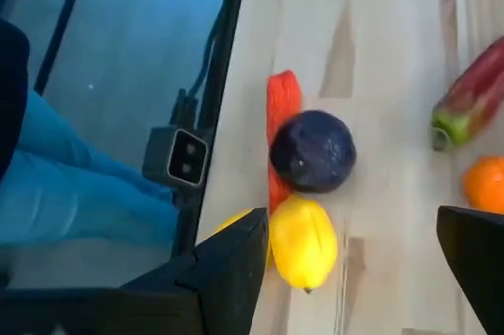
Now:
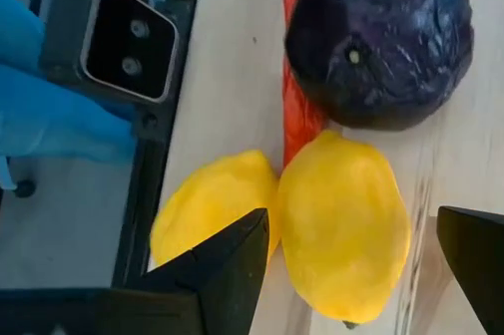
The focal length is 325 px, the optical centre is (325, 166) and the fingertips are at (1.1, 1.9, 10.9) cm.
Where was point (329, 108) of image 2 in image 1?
[292, 184]
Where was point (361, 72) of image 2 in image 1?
[305, 168]
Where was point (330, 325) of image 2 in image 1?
[299, 301]
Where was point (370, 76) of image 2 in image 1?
[309, 170]
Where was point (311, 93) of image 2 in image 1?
[283, 178]
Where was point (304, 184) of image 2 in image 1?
[281, 222]
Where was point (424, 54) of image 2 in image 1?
[331, 160]
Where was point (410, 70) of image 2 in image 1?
[326, 167]
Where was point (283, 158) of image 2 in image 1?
[270, 210]
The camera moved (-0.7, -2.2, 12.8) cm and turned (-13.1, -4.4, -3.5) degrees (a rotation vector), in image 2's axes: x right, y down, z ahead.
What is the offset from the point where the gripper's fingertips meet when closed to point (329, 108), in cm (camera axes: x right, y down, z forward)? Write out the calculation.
Match in image 1: (292, 184)
Lens distortion: small
Without the rotation = (292, 184) rotated by (13.1, 4.4, 3.5) degrees = (318, 108)
Shift in x = 318 − 329 = -11 px
Pixels from centre = 318 − 325 = -7 px
Depth = (focal length × move right − pixels from centre × move ahead) / shift = (325 × (-0.7) − (-7) × 12.8) / (-11) = (-227.5 − (-89.6)) / (-11) = -137.9 / (-11) = 12.5 cm
Right of the camera = (x − centre x) × depth / focal length = (329 − 325) × 12.5 / 325 = 0.2 cm
Down from the camera = (y − centre y) × depth / focal length = (108 − 166) × 12.5 / 325 = -2.2 cm
From the fingertips = (right, down, depth) − fingertips = (0.2, -2.2, 12.5) − (1.1, 1.9, 10.9) = (-0.9, -4.1, 1.6) cm
If I closed now, would that point be between the fingertips? no
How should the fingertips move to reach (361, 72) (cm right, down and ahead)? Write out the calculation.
Match in image 1: (305, 168)
Lens distortion: small
Without the rotation = (305, 168) rotated by (13.1, 4.4, 3.5) degrees = (332, 92)
Shift in x = 332 − 361 = -29 px
Pixels from centre = 332 − 325 = 7 px
Depth = (focal length × move right − pixels from centre × move ahead) / shift = (325 × (-0.7) − 7 × 12.8) / (-29) = (-227.5 − 89.6) / (-29) = -317.1 / (-29) = 10.9 cm
Right of the camera = (x − centre x) × depth / focal length = (361 − 325) × 10.9 / 325 = 1.2 cm
Down from the camera = (y − centre y) × depth / focal length = (72 − 166) × 10.9 / 325 = -3.2 cm
From the fingertips = (right, down, depth) − fingertips = (1.2, -3.2, 10.9) − (1.1, 1.9, 10.9) = (0.1, -5.1, 0.0) cm
If I closed now, would that point be between the fingertips? no
